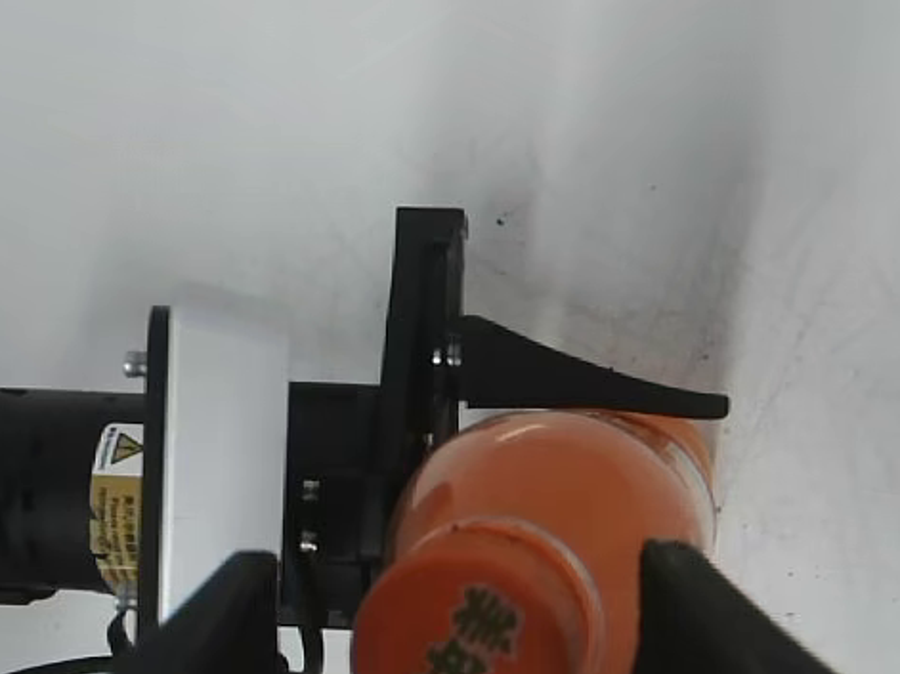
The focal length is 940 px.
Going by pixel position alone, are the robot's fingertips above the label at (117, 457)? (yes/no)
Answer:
no
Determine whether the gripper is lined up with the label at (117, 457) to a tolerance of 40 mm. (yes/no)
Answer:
no
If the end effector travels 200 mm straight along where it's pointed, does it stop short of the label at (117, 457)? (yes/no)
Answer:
no
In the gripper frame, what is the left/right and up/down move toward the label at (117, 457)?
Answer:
left 84 mm / down 32 mm
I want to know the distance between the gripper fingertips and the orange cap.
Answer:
8 mm
